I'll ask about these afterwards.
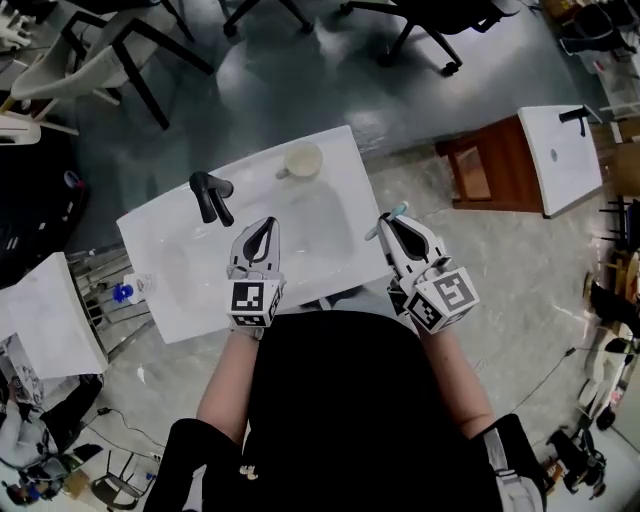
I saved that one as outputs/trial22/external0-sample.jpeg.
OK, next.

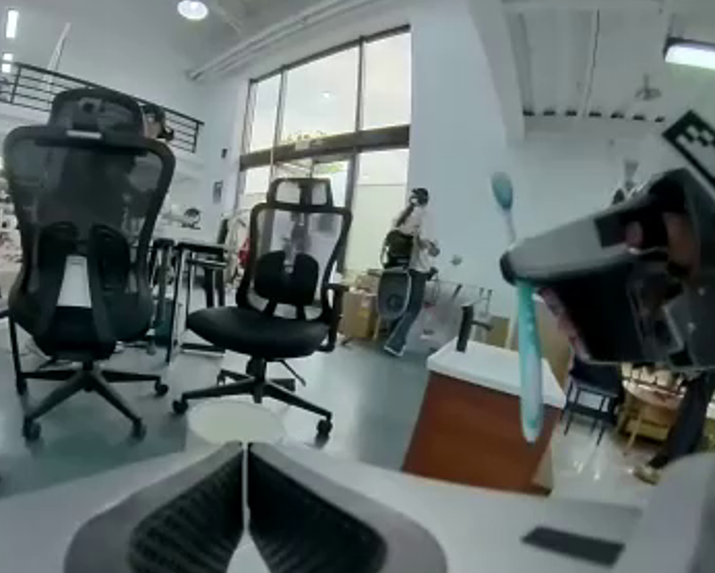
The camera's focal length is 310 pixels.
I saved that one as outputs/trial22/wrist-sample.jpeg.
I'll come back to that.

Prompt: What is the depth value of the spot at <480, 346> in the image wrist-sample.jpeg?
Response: Depth: 4.7 ft.

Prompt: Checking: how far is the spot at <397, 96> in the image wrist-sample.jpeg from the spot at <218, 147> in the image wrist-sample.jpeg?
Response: approx 11.1 ft

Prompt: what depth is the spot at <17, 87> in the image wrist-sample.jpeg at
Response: 8.1 ft.

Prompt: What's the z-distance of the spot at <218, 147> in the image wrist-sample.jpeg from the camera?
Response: Depth: 17.2 ft.

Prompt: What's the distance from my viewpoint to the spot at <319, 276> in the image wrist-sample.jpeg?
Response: Close to 4.9 ft.

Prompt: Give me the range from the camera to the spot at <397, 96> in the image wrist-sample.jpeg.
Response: Somewhere near 13.7 ft.

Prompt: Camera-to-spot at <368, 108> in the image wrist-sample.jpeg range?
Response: 14.4 ft.

